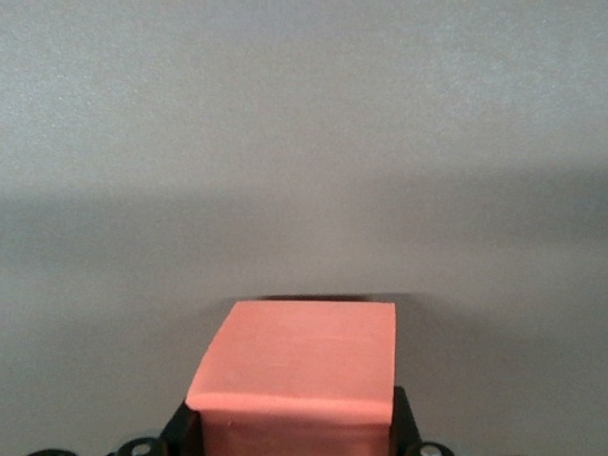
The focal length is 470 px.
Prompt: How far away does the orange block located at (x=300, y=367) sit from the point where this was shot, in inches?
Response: 5.6 inches

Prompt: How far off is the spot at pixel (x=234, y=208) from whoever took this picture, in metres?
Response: 0.190 metres

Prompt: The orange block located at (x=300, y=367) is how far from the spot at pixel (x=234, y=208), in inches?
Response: 2.9 inches

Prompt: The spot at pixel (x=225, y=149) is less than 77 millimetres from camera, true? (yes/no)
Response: no

